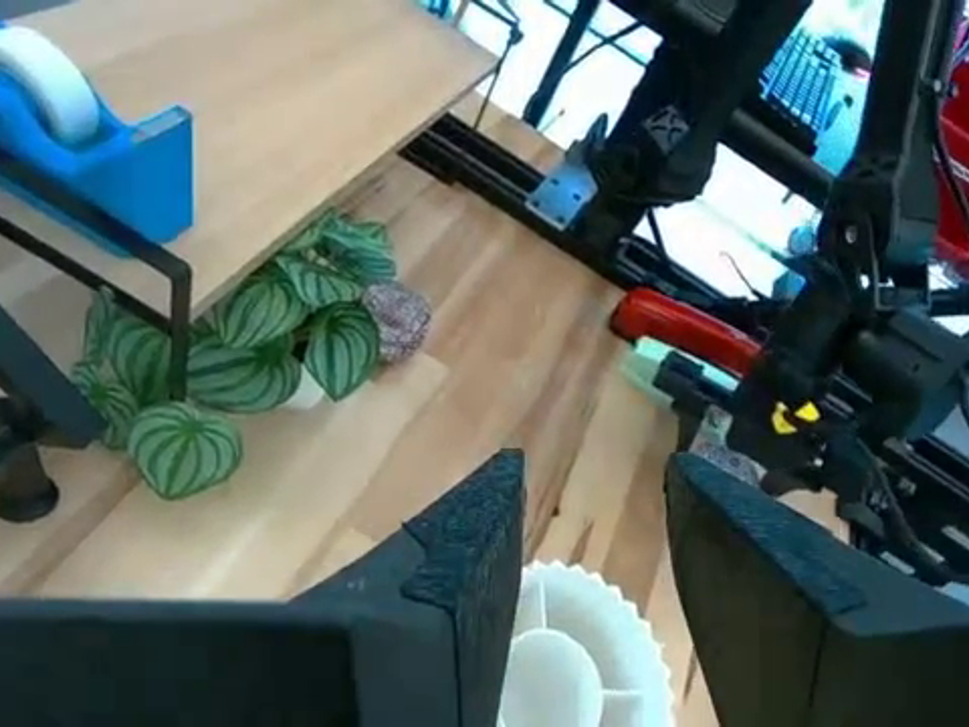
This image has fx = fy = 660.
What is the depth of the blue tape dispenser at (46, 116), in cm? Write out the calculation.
True span ~ 4.5 cm
Opposite edges: (21, 158), (76, 68)
Span in pixels = sqrt((76 - 21)**2 + (158 - 68)**2) = 105 px
Distance from the camera = focal length * true span / span in pixels = 660 * 4.5 / 105 = 28.3 cm
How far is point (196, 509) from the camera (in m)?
0.399
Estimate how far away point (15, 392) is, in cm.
25.3
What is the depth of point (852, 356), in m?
0.458
